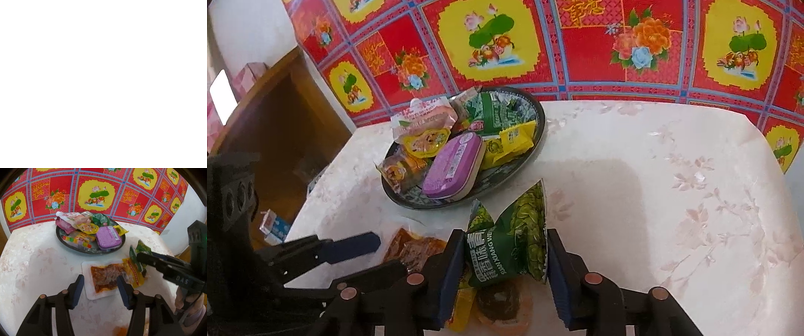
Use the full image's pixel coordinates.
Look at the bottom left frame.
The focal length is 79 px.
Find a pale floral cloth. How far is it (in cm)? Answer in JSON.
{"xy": [32, 265], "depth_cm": 11.2}
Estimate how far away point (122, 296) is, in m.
0.079
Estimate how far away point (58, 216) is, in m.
0.144
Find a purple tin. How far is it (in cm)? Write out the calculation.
Pixel: (108, 238)
Opposite edges: (96, 240), (118, 234)
Size in pixels = √((118 - 96)² + (240 - 234)²) = 23 px
Actual size ≈ 4.7 cm
Distance from the camera = focal length × actual size / size in pixels = 79 × 4.7 / 23 = 16.1 cm
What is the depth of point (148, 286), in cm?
14.4
